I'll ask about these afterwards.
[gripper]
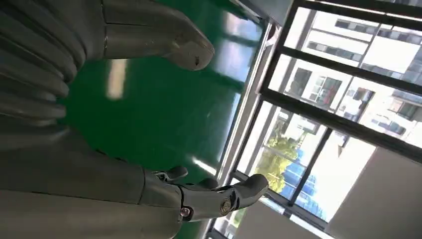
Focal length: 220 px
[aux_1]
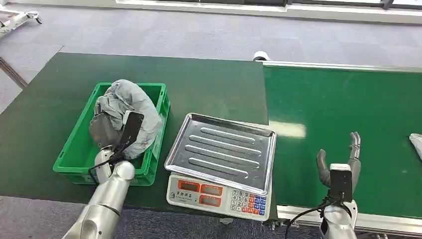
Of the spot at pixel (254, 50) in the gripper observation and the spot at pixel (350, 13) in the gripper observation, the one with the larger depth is the spot at pixel (350, 13) in the gripper observation.
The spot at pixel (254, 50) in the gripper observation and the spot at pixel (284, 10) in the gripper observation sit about 0.16 m from each other.
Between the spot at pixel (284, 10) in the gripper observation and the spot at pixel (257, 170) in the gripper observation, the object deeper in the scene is the spot at pixel (257, 170) in the gripper observation.
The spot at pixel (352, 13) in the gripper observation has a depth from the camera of 2.95 m.
